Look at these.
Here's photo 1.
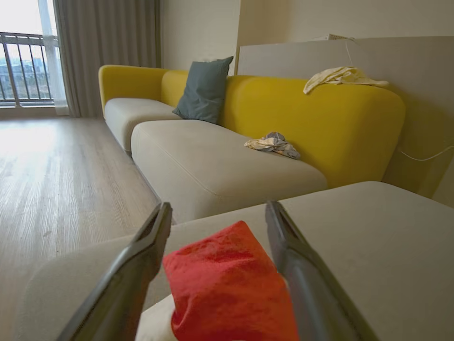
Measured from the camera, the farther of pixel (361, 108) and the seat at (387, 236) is pixel (361, 108).
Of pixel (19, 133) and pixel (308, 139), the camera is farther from pixel (19, 133).
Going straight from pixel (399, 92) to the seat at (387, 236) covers 0.778m.
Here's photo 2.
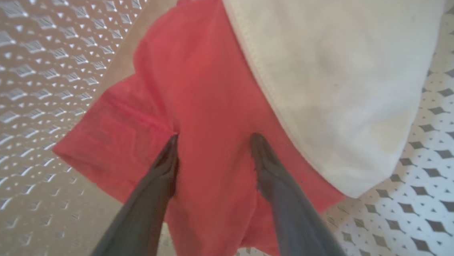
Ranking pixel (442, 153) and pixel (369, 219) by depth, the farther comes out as pixel (369, 219).
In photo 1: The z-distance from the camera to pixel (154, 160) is 1.097m.
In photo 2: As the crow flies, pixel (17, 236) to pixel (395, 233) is 0.231m.
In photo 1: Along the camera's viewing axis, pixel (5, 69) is 2.644m out.
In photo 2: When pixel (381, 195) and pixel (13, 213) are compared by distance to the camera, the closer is pixel (13, 213).
